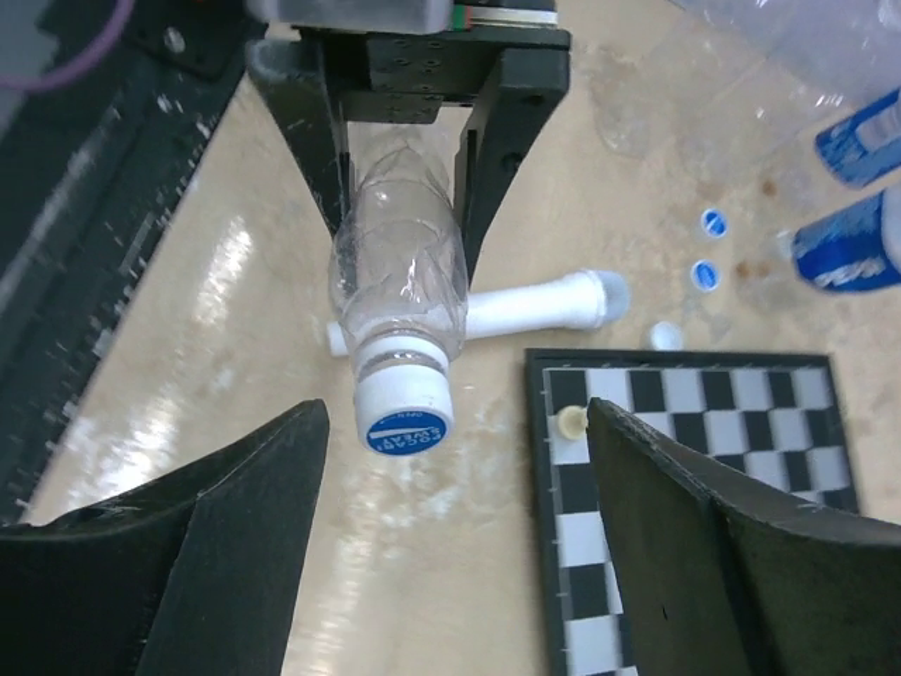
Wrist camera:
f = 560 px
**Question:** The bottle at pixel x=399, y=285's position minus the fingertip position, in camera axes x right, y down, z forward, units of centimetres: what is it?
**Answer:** (-2.0, -3.9, 3.8)

